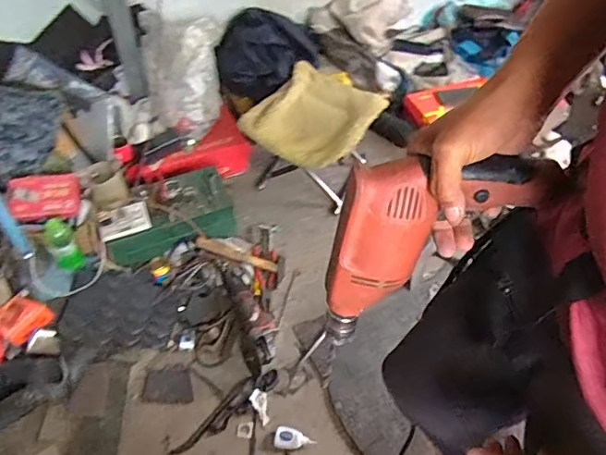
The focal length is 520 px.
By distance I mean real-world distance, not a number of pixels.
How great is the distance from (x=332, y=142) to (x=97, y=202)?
0.60 m

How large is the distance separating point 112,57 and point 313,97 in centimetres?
55.3

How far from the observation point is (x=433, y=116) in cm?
161.2

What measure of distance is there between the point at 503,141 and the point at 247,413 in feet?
3.03

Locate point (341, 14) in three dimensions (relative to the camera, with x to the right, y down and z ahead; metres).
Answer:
(0.114, -0.632, 1.547)

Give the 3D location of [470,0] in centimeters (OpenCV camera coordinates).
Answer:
(54.0, -73.1, 168.0)

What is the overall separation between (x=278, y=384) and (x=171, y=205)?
50.1 centimetres

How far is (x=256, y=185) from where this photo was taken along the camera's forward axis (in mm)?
1570

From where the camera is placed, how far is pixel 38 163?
1.21m

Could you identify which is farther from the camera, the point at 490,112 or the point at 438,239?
the point at 438,239

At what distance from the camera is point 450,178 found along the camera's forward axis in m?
0.40

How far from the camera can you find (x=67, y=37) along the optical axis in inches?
50.38

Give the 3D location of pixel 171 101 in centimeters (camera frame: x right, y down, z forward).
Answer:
(-35.2, -33.7, 139.5)

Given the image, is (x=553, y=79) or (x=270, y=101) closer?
(x=553, y=79)

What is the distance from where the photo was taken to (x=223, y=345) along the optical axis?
1243mm

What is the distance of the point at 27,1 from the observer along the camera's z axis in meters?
1.15

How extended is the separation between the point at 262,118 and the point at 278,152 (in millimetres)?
100

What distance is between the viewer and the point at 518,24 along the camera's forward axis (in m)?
1.64

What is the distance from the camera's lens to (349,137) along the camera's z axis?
4.541 feet

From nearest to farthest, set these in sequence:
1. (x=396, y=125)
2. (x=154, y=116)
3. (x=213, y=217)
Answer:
(x=213, y=217) → (x=154, y=116) → (x=396, y=125)

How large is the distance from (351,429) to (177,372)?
0.41 m

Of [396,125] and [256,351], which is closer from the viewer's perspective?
[256,351]

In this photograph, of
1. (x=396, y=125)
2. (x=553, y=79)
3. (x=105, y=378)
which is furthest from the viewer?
(x=396, y=125)
